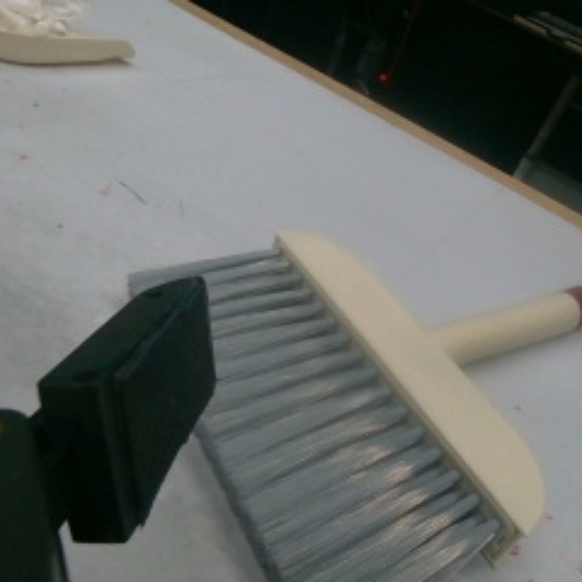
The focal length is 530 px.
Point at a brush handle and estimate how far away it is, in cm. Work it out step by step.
Pixel: (510, 328)
Endpoints: (513, 307), (524, 344)
Apparent size = sqrt((524 - 513)**2 + (344 - 307)**2) = 39 px
Actual size ~ 1.9 cm
Distance from the camera = focal length * actual size / apparent size = 530 * 1.9 / 39 = 25.8 cm
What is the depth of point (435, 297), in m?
0.29
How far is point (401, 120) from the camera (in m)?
0.58
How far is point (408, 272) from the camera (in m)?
0.30
